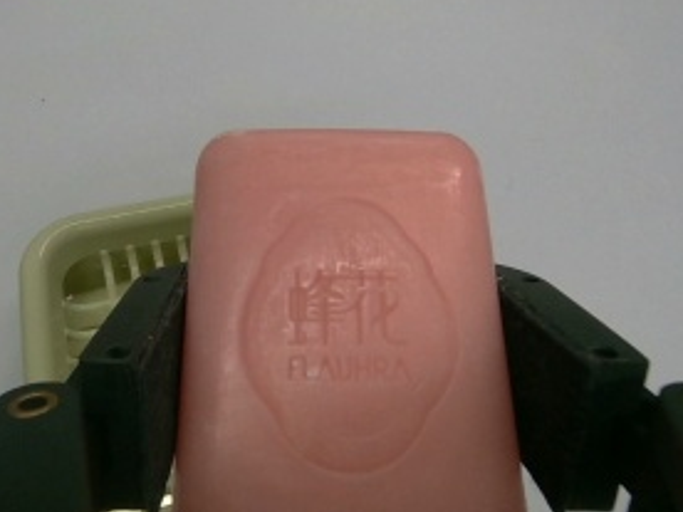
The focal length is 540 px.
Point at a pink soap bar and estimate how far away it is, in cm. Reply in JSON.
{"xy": [347, 468], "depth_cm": 7.4}
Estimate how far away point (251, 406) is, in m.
0.077
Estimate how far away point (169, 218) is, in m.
0.180
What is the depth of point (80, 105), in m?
0.239
